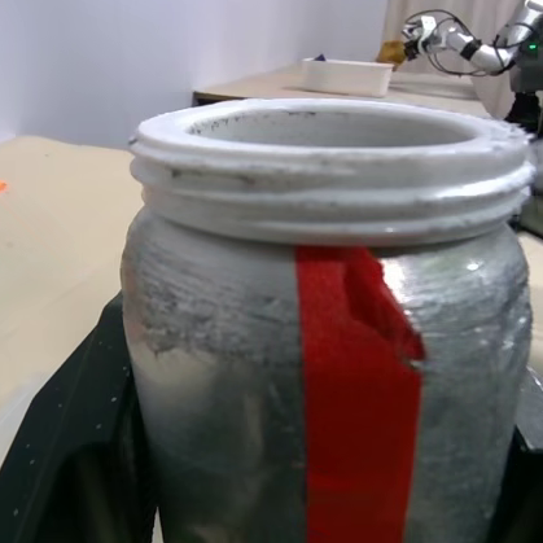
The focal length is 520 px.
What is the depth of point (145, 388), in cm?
6.2
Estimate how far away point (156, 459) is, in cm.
6.4
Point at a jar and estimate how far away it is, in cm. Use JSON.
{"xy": [445, 254], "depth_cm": 5.8}
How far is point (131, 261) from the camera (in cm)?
6.3
